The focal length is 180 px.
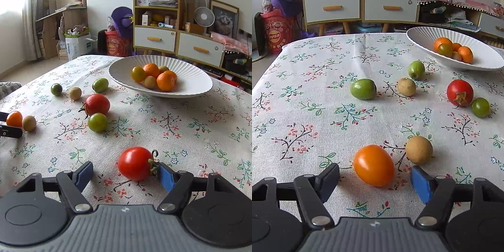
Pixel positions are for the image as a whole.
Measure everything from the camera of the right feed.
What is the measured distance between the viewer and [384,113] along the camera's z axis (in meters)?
0.22

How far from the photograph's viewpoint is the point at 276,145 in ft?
0.57

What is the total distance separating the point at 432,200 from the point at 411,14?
4.188ft

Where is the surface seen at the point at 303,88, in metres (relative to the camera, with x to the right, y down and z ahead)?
(-0.112, -0.056, 0.251)

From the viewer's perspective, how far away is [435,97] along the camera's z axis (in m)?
0.25

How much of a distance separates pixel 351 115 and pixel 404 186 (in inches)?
4.13

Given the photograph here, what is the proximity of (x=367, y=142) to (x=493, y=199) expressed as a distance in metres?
0.13

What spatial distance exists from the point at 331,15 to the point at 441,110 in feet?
3.63

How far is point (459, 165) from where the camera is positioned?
16.8 centimetres

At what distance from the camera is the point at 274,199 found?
0.07 metres

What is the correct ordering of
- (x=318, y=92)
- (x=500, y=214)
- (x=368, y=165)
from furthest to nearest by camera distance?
(x=318, y=92) → (x=368, y=165) → (x=500, y=214)

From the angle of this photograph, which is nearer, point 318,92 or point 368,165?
point 368,165

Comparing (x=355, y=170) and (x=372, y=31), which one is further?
(x=372, y=31)

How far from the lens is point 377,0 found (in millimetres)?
962

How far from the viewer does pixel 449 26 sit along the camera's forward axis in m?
1.10

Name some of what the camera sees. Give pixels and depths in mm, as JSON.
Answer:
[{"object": "white bowl", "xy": [484, 57], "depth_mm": 320}, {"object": "tan round fruit", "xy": [419, 150], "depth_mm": 157}, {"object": "small green tomato", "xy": [481, 107], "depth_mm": 210}, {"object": "floral worktop", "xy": [287, 96], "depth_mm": 238}, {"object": "orange tomato", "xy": [373, 165], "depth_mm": 140}, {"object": "large red tomato", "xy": [460, 93], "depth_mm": 213}]

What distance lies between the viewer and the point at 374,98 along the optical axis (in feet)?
0.79

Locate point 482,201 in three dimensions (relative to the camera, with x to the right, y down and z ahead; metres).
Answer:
(0.048, 0.034, 0.067)
